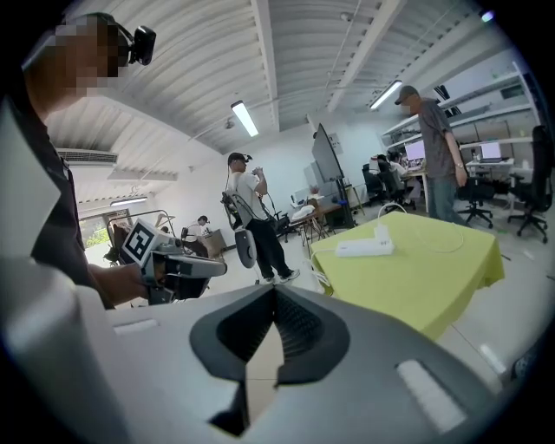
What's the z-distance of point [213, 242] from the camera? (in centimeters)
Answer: 363.7 centimeters
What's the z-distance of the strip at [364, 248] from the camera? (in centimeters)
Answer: 43.3 centimeters
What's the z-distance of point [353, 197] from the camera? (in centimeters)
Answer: 306.5 centimeters
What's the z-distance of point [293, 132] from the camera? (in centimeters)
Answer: 321.3 centimeters
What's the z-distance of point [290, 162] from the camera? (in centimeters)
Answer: 333.6 centimeters
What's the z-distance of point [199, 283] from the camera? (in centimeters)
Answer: 21.7 centimeters
